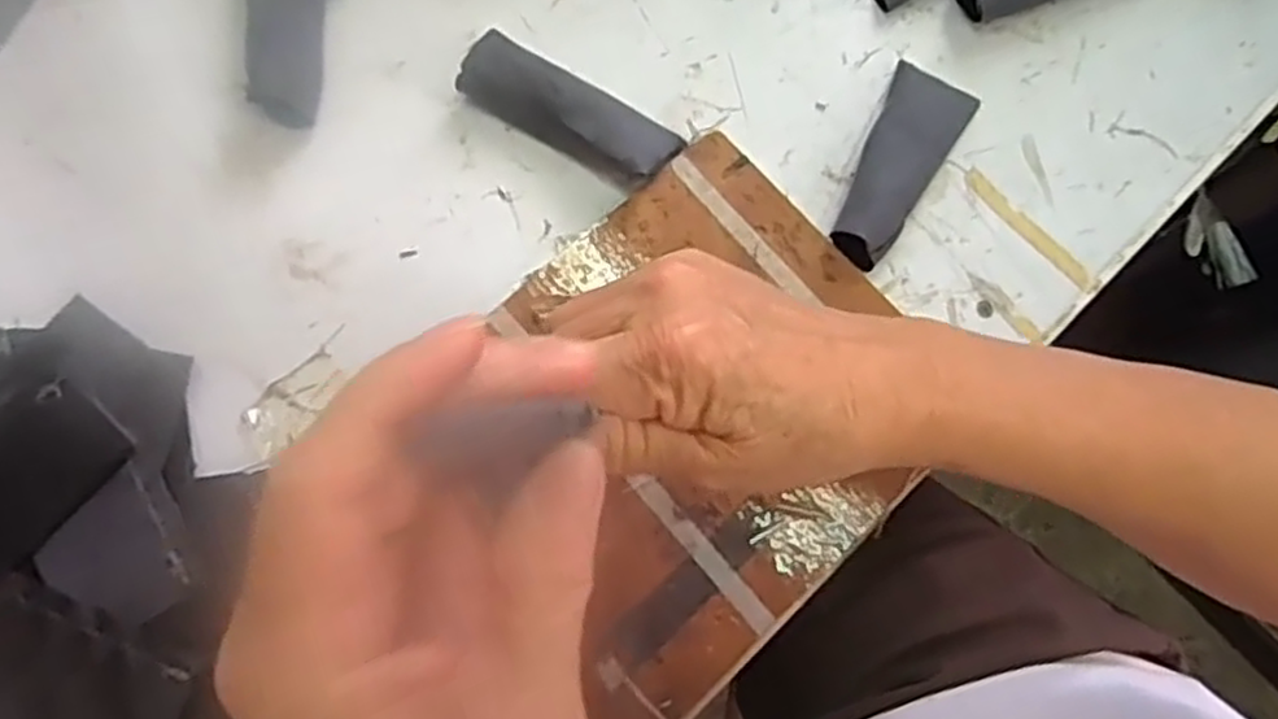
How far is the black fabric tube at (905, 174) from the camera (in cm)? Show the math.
Endpoints: (941, 79), (848, 259)
Actual size ≈ 9.5 cm
Size in the image = √((941 - 848)² + (259 - 79)²) = 203 px
Focal length ≈ 890 px
Depth = focal length · actual size / size in the image = 890 · 9.5 / 203 = 41.7 cm
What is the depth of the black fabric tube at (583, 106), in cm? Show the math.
Endpoints: (465, 56), (663, 168)
Actual size ≈ 10.6 cm
Size in the image = √((663 - 465)² + (168 - 56)²) = 227 px
Depth = focal length · actual size / size in the image = 890 · 10.6 / 227 = 41.6 cm
